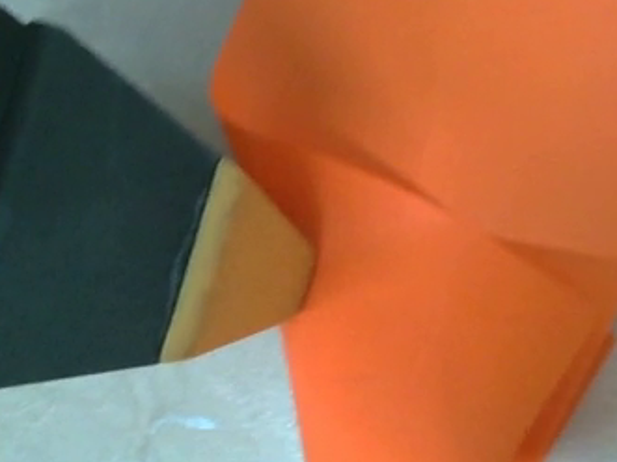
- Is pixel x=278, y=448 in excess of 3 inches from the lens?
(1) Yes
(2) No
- 1
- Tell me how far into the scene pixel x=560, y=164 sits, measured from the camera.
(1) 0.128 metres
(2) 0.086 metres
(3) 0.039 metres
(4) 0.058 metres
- 1
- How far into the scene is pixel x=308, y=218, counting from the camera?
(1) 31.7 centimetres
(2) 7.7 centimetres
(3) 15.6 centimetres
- 3
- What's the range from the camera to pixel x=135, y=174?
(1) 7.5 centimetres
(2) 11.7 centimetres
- 2
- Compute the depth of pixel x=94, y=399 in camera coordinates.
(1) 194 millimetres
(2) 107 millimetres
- 1
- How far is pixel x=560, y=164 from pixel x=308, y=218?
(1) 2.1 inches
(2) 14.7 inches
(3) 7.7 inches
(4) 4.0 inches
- 1
